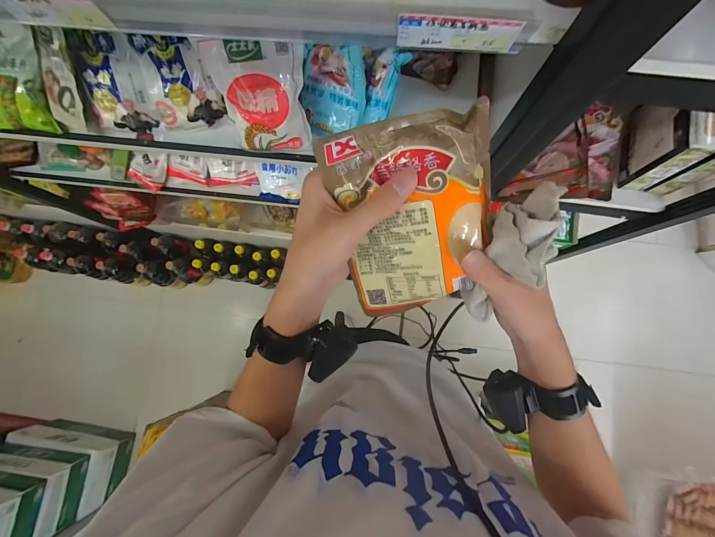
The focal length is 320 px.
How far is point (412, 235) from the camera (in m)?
0.253
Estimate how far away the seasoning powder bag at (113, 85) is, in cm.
54.0
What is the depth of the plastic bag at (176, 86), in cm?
53.6
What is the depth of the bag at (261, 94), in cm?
50.6
